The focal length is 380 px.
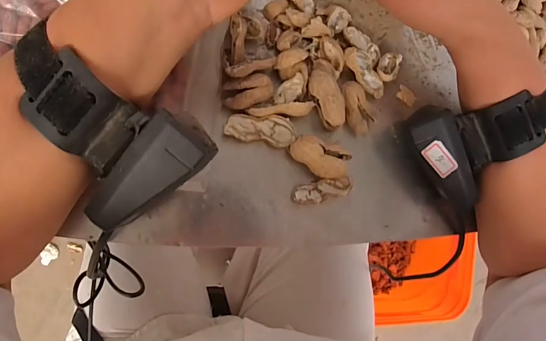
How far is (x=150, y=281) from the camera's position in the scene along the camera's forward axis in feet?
1.547

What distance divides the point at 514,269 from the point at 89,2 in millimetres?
307

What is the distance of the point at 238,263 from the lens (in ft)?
2.078

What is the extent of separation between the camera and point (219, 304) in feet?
1.807

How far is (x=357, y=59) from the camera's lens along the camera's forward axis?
243 mm

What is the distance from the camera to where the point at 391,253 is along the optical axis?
3.245 ft

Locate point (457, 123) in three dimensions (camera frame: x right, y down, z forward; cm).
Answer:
(11.7, -2.8, 21.9)

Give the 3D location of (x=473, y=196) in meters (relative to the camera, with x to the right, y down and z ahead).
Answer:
(0.136, 0.020, 0.233)

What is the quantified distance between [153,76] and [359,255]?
434 millimetres

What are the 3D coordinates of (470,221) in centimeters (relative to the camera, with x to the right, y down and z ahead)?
(14.3, 4.0, 24.9)

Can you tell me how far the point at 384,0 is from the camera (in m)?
0.217

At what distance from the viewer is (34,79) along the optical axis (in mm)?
137

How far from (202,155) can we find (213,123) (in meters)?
0.059

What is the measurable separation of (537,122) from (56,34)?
26.1 cm

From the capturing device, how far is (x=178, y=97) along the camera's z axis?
0.216 metres

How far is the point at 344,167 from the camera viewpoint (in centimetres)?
22.7
